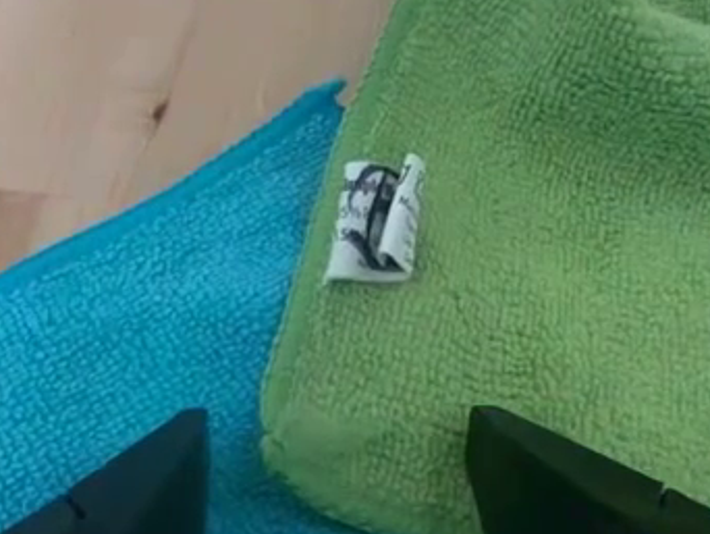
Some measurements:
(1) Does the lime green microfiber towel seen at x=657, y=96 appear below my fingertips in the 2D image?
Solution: no
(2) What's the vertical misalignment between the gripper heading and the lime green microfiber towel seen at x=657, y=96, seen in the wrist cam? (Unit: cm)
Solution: 5.0 cm up
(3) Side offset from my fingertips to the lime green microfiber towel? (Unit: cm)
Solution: 6.6 cm right
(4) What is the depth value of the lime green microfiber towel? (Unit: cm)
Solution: ~13.2 cm
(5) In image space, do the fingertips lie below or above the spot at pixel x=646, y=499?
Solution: above
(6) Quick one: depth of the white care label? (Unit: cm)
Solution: ~12.0 cm
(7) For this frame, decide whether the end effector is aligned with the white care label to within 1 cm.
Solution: no
